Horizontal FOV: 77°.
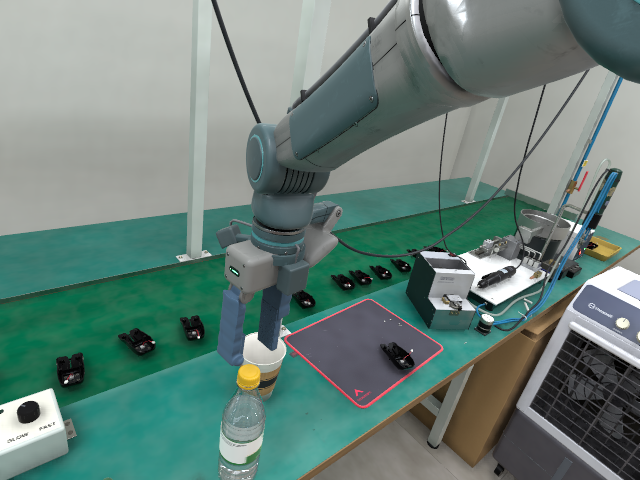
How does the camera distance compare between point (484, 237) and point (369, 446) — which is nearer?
point (369, 446)

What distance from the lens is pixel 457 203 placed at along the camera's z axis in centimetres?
218.2

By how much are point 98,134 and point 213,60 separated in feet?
1.90

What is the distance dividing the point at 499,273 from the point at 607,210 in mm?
1933

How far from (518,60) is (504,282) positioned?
4.232 feet

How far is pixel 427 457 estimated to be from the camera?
5.250ft

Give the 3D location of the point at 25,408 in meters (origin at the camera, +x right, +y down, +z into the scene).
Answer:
(-0.441, 0.252, 0.603)

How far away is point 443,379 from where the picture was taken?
0.93 m

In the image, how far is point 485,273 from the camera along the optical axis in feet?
4.49

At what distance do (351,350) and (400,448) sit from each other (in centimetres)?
90.9

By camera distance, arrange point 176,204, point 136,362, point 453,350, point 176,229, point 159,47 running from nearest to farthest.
point 136,362 < point 453,350 < point 176,229 < point 159,47 < point 176,204

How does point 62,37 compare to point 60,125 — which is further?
point 60,125

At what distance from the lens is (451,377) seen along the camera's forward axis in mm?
954

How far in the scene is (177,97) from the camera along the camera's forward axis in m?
1.74

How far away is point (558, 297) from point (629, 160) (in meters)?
1.76

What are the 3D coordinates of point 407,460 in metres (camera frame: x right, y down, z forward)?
(0.342, 0.862, 1.573)

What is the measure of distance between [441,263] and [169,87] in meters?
1.33

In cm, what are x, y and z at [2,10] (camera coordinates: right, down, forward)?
(-101.1, -73.1, 128.1)

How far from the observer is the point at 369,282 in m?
1.27

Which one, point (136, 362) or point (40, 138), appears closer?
point (136, 362)

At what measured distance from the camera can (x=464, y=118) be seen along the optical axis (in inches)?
128.25

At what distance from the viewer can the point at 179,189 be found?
6.344 ft

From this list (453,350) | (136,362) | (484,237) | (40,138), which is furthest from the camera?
(484,237)
